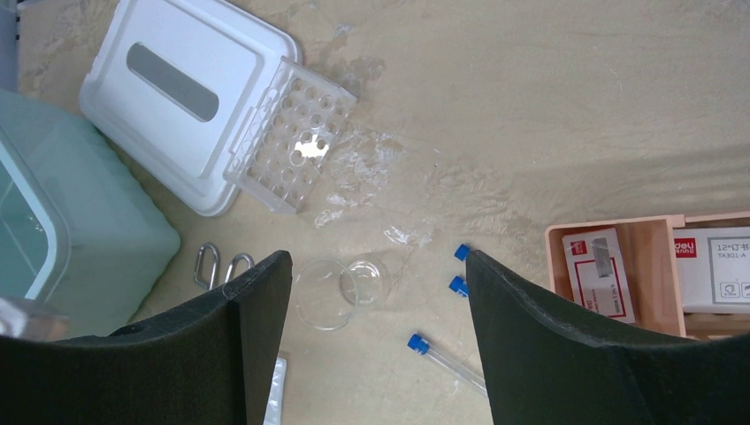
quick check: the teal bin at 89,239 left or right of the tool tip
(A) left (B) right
A
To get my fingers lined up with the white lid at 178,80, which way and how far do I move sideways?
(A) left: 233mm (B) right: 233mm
A
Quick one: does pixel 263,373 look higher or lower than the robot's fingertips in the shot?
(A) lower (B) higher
A
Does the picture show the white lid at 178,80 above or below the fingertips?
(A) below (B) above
B
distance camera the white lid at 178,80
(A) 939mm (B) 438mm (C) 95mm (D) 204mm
B
